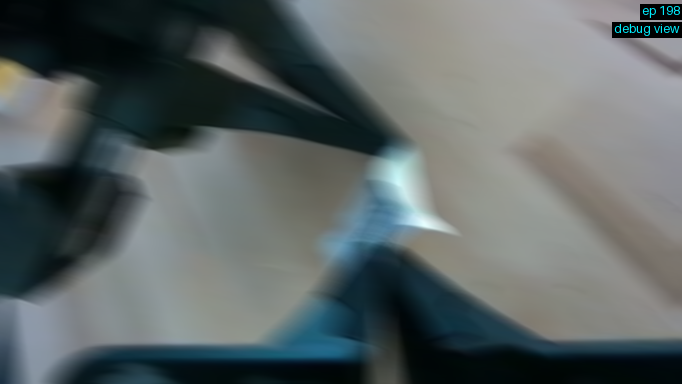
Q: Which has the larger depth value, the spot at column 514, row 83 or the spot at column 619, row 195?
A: The spot at column 514, row 83.
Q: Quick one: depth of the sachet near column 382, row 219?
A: 11.8 cm.
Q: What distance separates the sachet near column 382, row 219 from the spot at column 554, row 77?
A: 7.0 cm.
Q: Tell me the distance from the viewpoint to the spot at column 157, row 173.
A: 22.1 cm.
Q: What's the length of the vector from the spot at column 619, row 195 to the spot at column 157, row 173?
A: 21.3 cm.
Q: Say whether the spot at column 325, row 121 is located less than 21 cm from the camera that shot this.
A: Yes.
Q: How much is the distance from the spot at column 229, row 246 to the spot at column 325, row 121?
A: 8.3 cm.
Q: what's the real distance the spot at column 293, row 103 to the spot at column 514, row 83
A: 7.3 cm.
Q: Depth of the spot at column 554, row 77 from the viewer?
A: 12.1 cm.
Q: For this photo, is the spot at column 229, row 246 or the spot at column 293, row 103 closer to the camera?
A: The spot at column 293, row 103.
